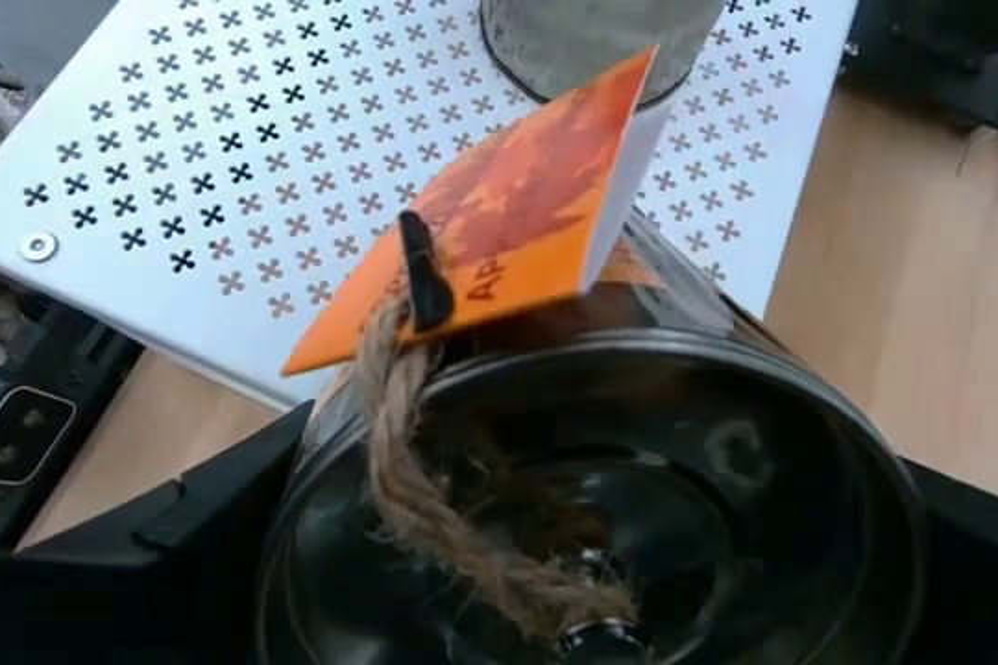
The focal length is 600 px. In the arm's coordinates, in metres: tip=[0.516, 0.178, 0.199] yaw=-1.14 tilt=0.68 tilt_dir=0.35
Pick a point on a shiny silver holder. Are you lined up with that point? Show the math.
Shiny silver holder: at (590, 490)
Going straight down, the gripper lands at: (551, 431)
Gap right in the image: about -0.001 m
Gap up in the image: about -0.012 m
Image right, in the arm's axes = (cos(yaw), sin(yaw)) = (cos(-1.14), sin(-1.14)) = (0.418, -0.909)
Image up, in the arm's axes = (-sin(yaw), cos(yaw)) = (0.909, 0.418)
Move = gap right * image right + gap up * image up = -0.001 * (0.418, -0.909) + (-0.012) * (0.909, 0.418) = (-0.011, -0.004) m
Target = tip + move = (0.516, 0.178) + (-0.011, -0.004) = (0.505, 0.174) m
Length of the move = sqrt((-0.011)^2 + (-0.004)^2) = 0.012 m
Lined up (within 0.02 m)? 0.012 < 0.02, so yes
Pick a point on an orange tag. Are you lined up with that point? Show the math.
Orange tag: at (488, 211)
Going straight down, the gripper lands at: (551, 431)
Gap right in the image: about -0.014 m
Gap up in the image: about 0.027 m
Image right, in the arm's axes = (cos(yaw), sin(yaw)) = (cos(-1.14), sin(-1.14)) = (0.418, -0.909)
Image up, in the arm's axes = (-sin(yaw), cos(yaw)) = (0.909, 0.418)
Move = gap right * image right + gap up * image up = -0.014 * (0.418, -0.909) + 0.027 * (0.909, 0.418) = (0.019, 0.024) m
Target = tip + move = (0.516, 0.178) + (0.019, 0.024) = (0.535, 0.202) m
Length of the move = sqrt(0.019^2 + 0.024^2) = 0.031 m
Lined up (within 0.02 m)? 0.031 >= 0.02, so no
